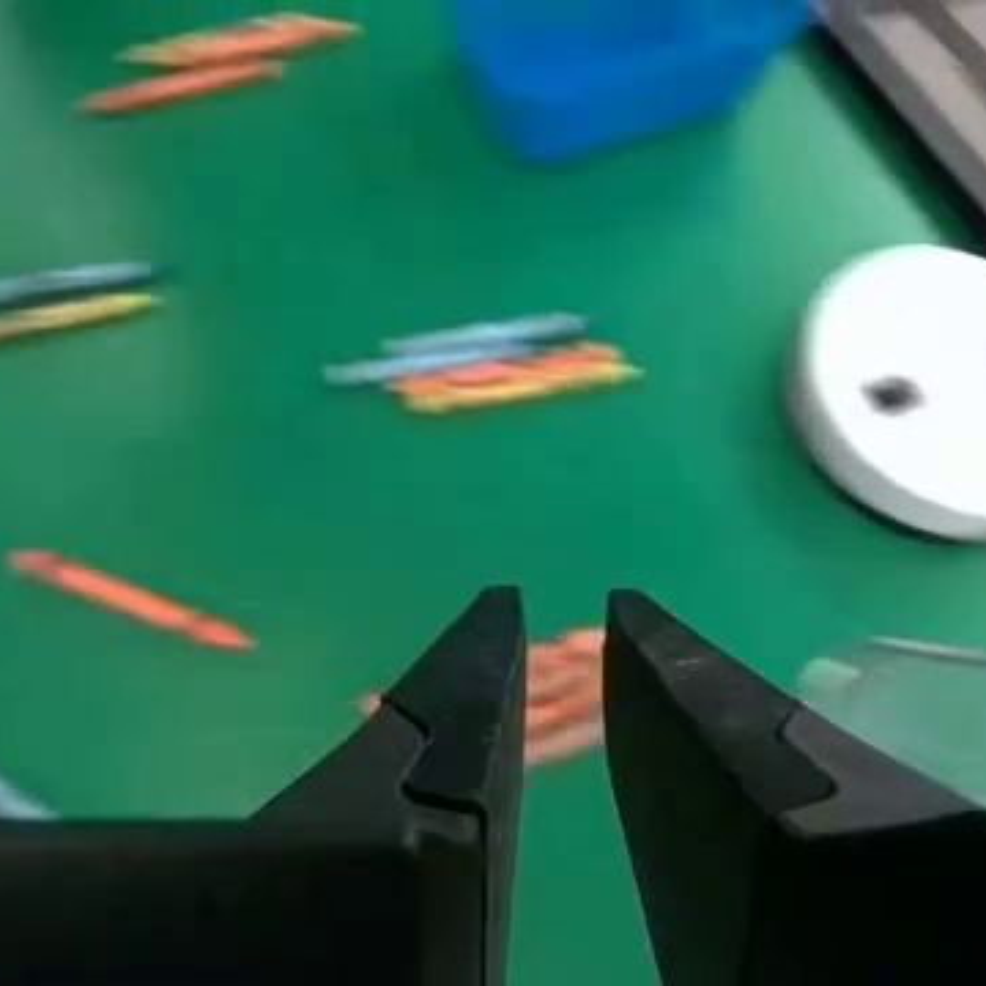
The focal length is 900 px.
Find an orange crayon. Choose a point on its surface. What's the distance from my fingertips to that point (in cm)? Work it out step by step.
Where the fingertips would meet: at (579, 637), depth ≈ 10.9 cm
Orange crayon: at (72, 576), depth ≈ 33.4 cm
Ahead = object depth − fingertip depth = 33.4 − 10.9 = 22.5 cm
Right of the fingertips ≈ -16.8 cm
Down from the fingertips ≈ 1.6 cm
Straight-line distance = √(ahead² + right² + down²) = √(22.5² + (-16.8)² + 1.6²) = 28.1 cm
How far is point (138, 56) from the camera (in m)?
0.452
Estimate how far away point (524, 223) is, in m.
0.415
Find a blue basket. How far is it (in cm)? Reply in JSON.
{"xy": [669, 56], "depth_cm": 39.0}
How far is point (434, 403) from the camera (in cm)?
36.6
